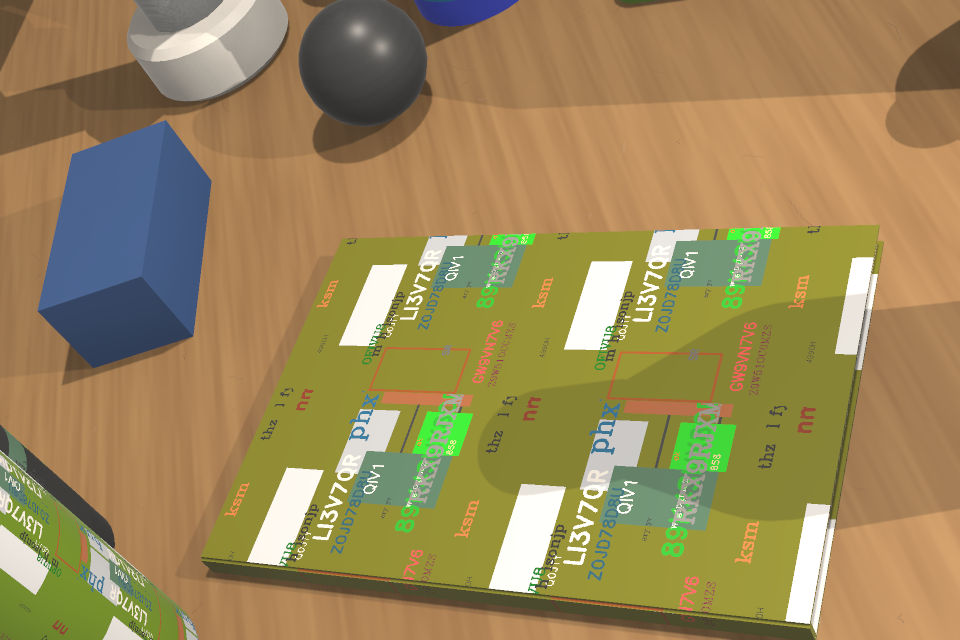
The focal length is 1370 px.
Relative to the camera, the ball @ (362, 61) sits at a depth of 579 millimeters.
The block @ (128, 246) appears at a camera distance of 567 millimeters.
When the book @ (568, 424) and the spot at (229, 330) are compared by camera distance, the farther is the spot at (229, 330).
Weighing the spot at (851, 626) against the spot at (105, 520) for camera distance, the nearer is the spot at (851, 626).
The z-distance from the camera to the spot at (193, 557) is 503 millimeters.
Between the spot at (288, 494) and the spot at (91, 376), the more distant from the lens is the spot at (91, 376).
